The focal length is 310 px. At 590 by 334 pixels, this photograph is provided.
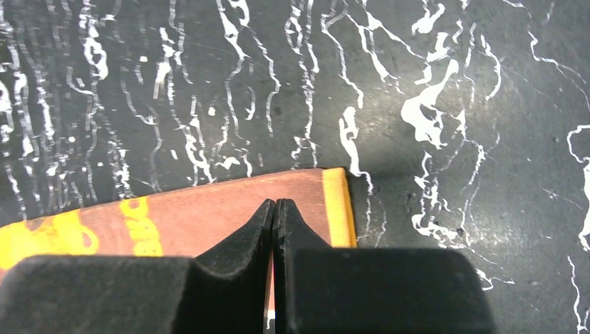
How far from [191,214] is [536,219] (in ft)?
0.89

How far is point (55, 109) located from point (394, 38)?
0.36 m

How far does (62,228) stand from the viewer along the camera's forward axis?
345 millimetres

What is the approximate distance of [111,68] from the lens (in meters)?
0.31

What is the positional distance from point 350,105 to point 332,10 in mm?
70

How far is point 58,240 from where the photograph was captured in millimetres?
353

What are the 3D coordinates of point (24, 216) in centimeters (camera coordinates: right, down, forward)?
(-34.7, 6.4, 38.9)

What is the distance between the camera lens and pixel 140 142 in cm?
30.6

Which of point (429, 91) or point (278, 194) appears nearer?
point (429, 91)

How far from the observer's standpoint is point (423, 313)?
3.0 cm

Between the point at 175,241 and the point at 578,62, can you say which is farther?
the point at 175,241

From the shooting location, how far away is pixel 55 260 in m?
0.03

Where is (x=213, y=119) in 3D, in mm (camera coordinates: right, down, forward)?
(-72, -42, 274)

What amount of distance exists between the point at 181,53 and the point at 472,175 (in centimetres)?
25.7

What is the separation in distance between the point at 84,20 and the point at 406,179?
34.7 cm

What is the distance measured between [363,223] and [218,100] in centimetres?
16.1

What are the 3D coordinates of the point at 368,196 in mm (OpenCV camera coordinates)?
(56, 23, 236)

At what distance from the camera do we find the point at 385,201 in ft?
0.76

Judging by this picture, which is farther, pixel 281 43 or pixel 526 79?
pixel 281 43

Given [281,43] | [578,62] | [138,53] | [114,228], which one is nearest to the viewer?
[578,62]

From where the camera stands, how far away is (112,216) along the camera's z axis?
0.32 m

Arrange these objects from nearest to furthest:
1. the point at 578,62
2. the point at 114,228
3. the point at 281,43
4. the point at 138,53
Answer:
1. the point at 578,62
2. the point at 281,43
3. the point at 138,53
4. the point at 114,228

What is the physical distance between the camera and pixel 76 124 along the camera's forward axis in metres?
0.34
